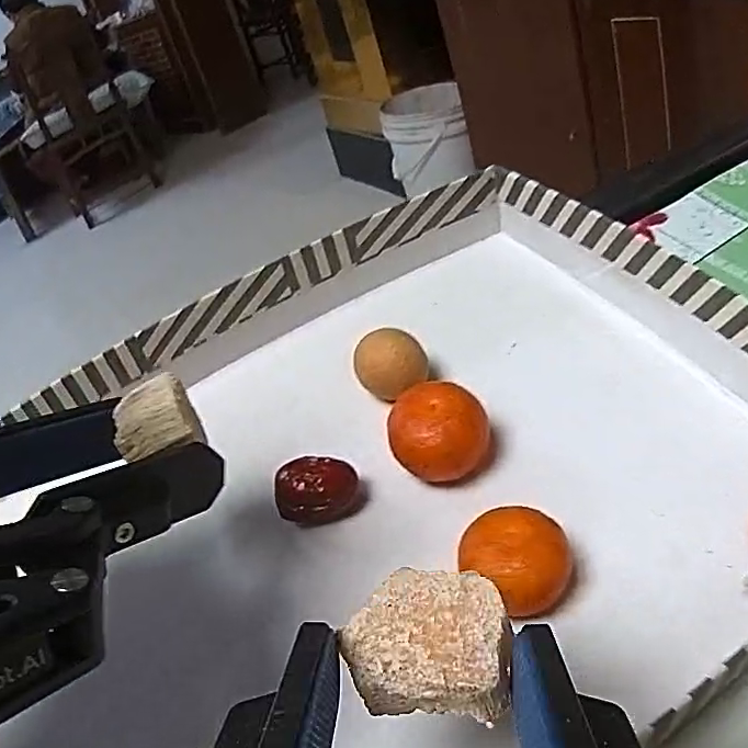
Moving the orange fruit at column 519, row 548 over to the tray at column 647, row 400 requires a horizontal shift in the frame to the right.
If the red date at column 312, row 489 were picked up and set down at the tray at column 647, row 400, it would have traveled across the image to the right.
the on-screen vertical direction for getting the orange fruit at column 519, row 548 to the tray at column 647, row 400 is up
